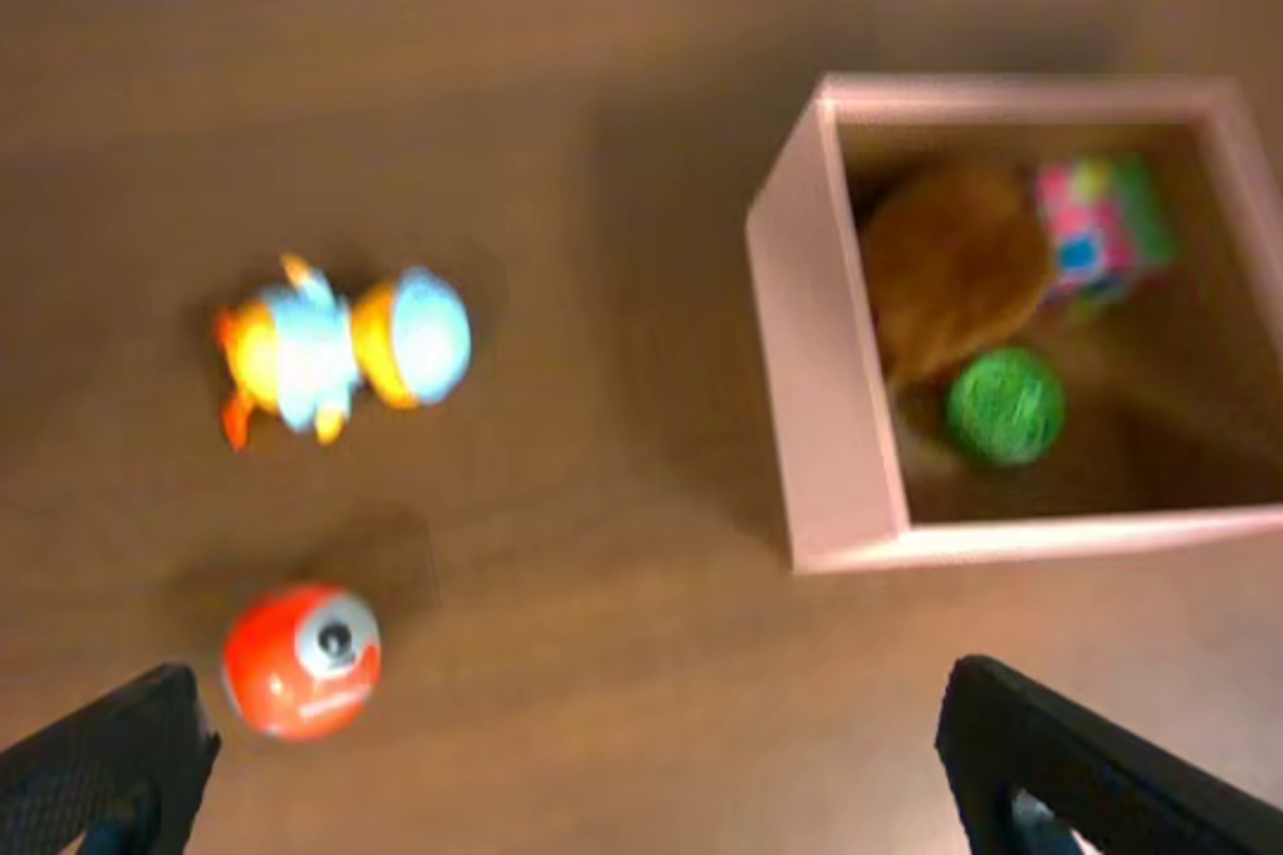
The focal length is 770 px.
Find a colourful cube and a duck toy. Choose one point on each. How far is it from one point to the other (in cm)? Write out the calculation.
Colourful cube: at (1115, 250), depth ≈ 36.0 cm
Duck toy: at (307, 345), depth ≈ 33.2 cm
Offset in the image plane ≈ 37.2 cm
Depth offset = 36.0 − 33.2 = 2.8 cm
Distance = √(offset in the image plane² + depth offset²) = √(37.2² + 2.8²) = 37.3 cm
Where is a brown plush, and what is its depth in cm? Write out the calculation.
Pixel: (956, 252)
Opposite edges: (933, 170), (978, 350)
Span in pixels = √((978 − 933)² + (350 − 170)²) = 186 px
True span ≈ 8.6 cm
Distance = focal length × true span / span in pixels = 770 × 8.6 / 186 = 35.6 cm
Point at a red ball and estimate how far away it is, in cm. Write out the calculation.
Pixel: (302, 644)
Opposite edges: (224, 662), (378, 662)
Span in pixels = 378 − 224 = 154 px
True span ≈ 5.6 cm
Distance = focal length × true span / span in pixels = 770 × 5.6 / 154 = 28.0 cm
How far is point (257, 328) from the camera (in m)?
0.327
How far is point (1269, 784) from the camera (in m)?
0.349
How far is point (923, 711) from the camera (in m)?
0.347
